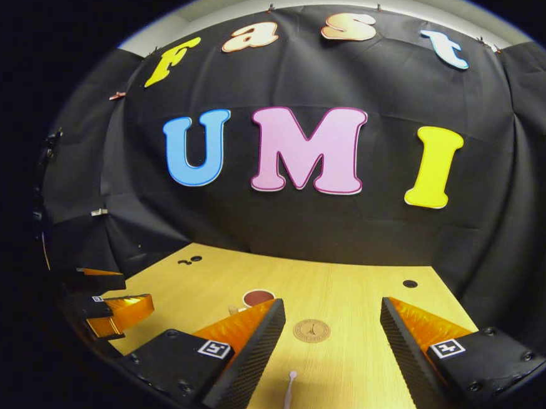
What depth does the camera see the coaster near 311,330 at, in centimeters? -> About 37.4 centimeters.
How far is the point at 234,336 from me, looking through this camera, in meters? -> It's about 0.091 meters away.
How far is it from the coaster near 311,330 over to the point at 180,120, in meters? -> Roughly 0.899 meters in a straight line.
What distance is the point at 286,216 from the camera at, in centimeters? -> 68.4 centimeters from the camera.
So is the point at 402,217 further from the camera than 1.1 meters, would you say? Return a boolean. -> False
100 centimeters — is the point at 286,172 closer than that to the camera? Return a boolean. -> True
